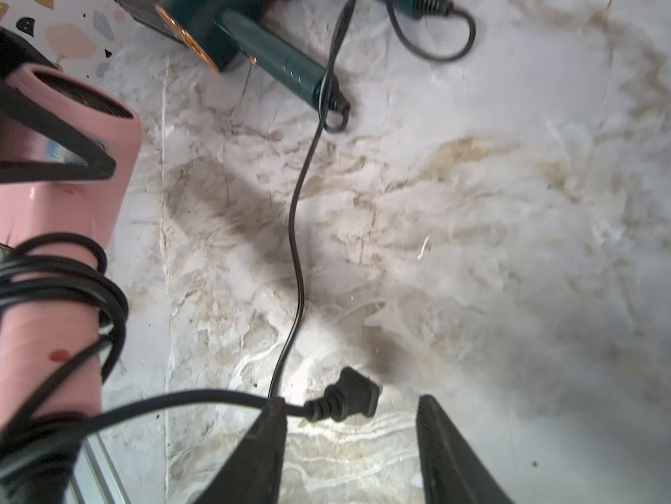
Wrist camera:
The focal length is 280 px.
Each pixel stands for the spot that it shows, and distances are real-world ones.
Q1. How far is the spot at x=306, y=113 away from the spot at x=157, y=355?
A1. around 266 mm

Q2. Is the spot at x=647, y=177 nearer to the point the photo was taken from than the spot at x=157, y=355?
A2. yes

Q3. I'd like the distance from the camera to the spot at x=52, y=450.
A3. around 105 mm

Q4. Next: the spot at x=222, y=431 or the spot at x=306, y=113, which is closer to the camera?
A4. the spot at x=222, y=431

Q5. How far from the camera would you say the spot at x=324, y=243 is?
A5. around 238 mm

